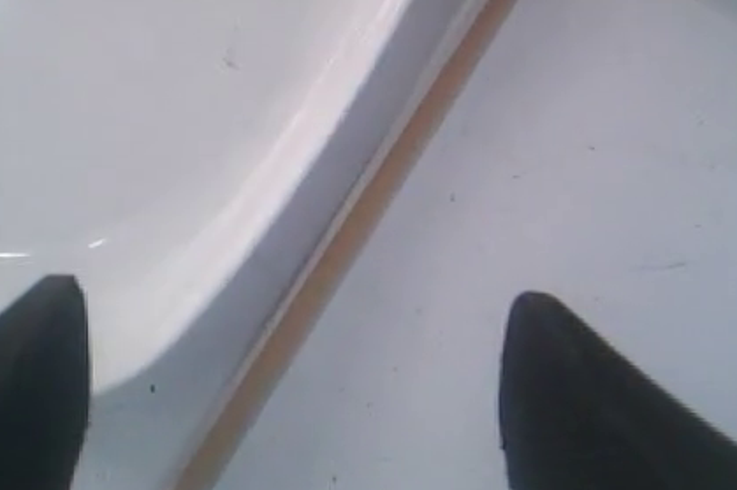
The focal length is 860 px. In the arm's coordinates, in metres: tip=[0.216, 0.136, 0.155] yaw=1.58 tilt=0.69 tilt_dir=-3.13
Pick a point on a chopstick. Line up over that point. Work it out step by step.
Chopstick: at (356, 222)
Where the gripper would land: (299, 429)
Gap right in the picture ≈ 0.017 m
Gap up in the picture ≈ 0.061 m
Picture right, in the arm's axes = (cos(yaw), sin(yaw)) = (cos(1.58), sin(1.58)) = (-0.009, 1.000)
Picture up, in the arm's axes = (-sin(yaw), cos(yaw)) = (-1.000, -0.009)
Move = gap right * picture right + gap up * picture up = 0.017 * (-0.009, 1.000) + 0.061 * (-1.000, -0.009) = (-0.061, 0.016) m
Goal = tip + move = (0.216, 0.136) + (-0.061, 0.016) = (0.155, 0.152) m
Length of the move = sqrt((-0.061)^2 + 0.016^2) = 0.063 m
Lined up before moving (within 0.02 m)? 0.063 >= 0.02, so no
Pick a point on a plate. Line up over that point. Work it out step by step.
Plate: at (67, 39)
Where the gripper would land: (299, 429)
Gap right in the picture ≈ -0.077 m
Gap up in the picture ≈ 0.121 m
Picture right, in the arm's axes = (cos(yaw), sin(yaw)) = (cos(1.58), sin(1.58)) = (-0.009, 1.000)
Picture up, in the arm's axes = (-sin(yaw), cos(yaw)) = (-1.000, -0.009)
Move = gap right * picture right + gap up * picture up = -0.077 * (-0.009, 1.000) + 0.121 * (-1.000, -0.009) = (-0.120, -0.078) m
Goal = tip + move = (0.216, 0.136) + (-0.120, -0.078) = (0.096, 0.058) m
Length of the move = sqrt((-0.120)^2 + (-0.078)^2) = 0.143 m
Lined up before moving (within 0.02 m)? 0.143 >= 0.02, so no
